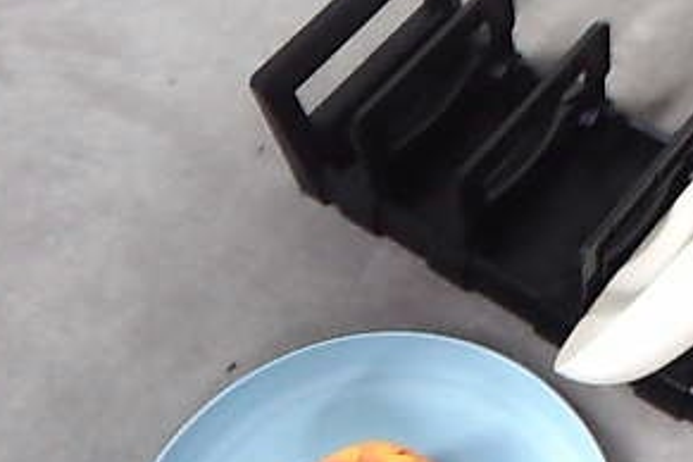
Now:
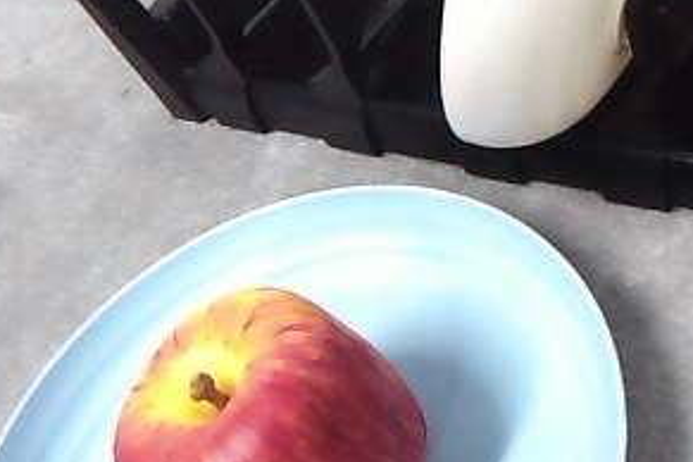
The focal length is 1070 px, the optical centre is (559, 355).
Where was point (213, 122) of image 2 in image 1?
[334, 208]
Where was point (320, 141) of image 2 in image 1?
[422, 261]
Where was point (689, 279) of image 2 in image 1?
out of view
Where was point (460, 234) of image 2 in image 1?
[526, 400]
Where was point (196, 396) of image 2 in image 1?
out of view
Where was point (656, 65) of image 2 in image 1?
out of view
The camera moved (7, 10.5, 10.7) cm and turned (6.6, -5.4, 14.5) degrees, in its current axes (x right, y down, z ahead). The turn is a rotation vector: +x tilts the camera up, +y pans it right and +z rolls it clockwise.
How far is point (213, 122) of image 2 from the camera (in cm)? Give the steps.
In image 1: (334, 208)
Lens distortion: small
Corrected for the turn = (334, 208) rotated by (-6.6, 5.4, -14.5) degrees = (424, 379)
Shift in y = 379 - 122 = 257 px
Pixels from centre = 379 - 355 = 24 px
Depth = (focal length · move down - pixels from centre · move ahead) / shift = (1070 · 10.5 - 24 · 10.7) / 257 = (11235 - 256.8) / 257 = 10978.2 / 257 = 42.7 cm
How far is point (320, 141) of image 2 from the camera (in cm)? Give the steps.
In image 1: (422, 261)
Lens distortion: small
Corrected for the turn = (422, 261) rotated by (-6.6, 5.4, -14.5) degrees = (519, 408)
Shift in y = 408 - 141 = 267 px
Pixels from centre = 408 - 355 = 53 px
Depth = (focal length · move down - pixels from centre · move ahead) / shift = (1070 · 10.5 - 53 · 10.7) / 267 = (11235 - 567.1) / 267 = 10667.9 / 267 = 40.0 cm
